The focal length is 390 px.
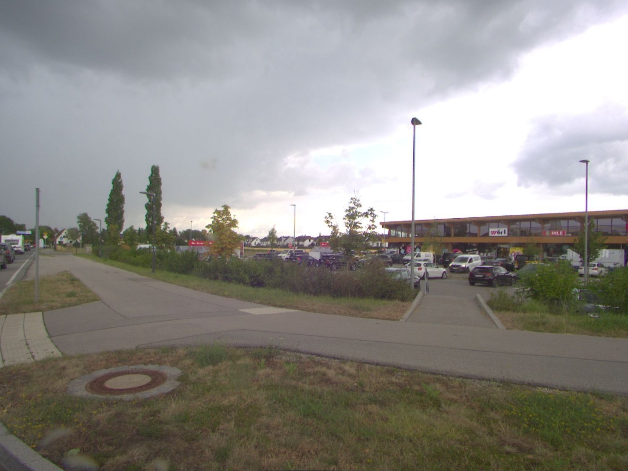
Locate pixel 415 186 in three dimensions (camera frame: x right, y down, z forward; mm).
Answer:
(4665, -2195, 18067)

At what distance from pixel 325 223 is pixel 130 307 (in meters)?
9.08

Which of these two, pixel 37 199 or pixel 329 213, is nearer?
pixel 37 199

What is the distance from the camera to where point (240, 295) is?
11106mm

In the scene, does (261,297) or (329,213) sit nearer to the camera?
(261,297)

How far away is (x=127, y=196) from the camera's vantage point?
74.4 metres

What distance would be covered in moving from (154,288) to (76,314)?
5281mm

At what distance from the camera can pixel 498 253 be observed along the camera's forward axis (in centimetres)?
7349

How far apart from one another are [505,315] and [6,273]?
792 inches

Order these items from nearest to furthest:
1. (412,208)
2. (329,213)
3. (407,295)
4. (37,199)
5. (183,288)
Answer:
(37,199), (407,295), (183,288), (329,213), (412,208)

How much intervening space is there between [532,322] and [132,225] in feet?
168

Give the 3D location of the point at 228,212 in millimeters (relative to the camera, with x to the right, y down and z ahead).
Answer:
(-6020, -1511, 26945)

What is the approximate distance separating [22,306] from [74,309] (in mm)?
1217

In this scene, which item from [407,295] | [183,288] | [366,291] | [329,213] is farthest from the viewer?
[329,213]

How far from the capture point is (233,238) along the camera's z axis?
2636cm

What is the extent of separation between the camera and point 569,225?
6445 cm

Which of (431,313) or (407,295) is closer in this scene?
(431,313)

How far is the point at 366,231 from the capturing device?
16.6 meters

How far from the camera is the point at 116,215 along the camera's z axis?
73.2 meters

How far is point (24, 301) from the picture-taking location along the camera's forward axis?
8.73 m

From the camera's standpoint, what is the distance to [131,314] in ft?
25.0

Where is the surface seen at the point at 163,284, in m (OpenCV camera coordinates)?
(-5.61, 1.77, 14.16)

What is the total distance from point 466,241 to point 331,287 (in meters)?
61.3
